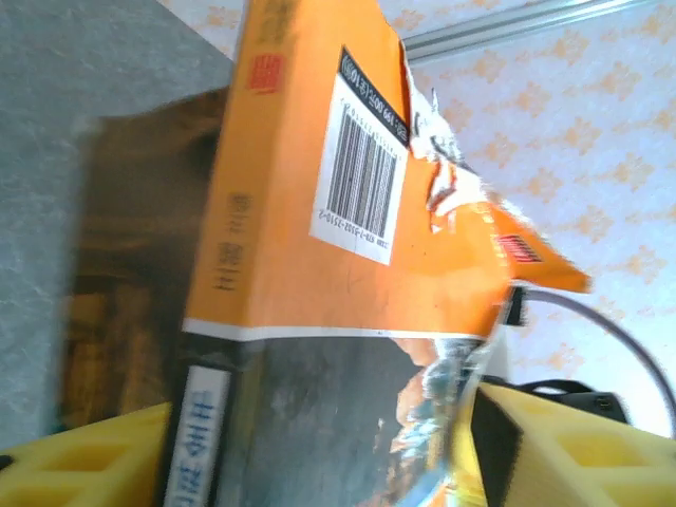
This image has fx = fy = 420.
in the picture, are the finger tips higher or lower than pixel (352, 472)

higher

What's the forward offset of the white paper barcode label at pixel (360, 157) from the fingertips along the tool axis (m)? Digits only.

0.009

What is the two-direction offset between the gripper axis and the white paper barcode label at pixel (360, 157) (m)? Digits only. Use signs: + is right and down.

0.004, -0.054

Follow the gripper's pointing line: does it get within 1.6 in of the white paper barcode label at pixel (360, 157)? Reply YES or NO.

NO

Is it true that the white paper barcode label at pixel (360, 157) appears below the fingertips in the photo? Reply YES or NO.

NO

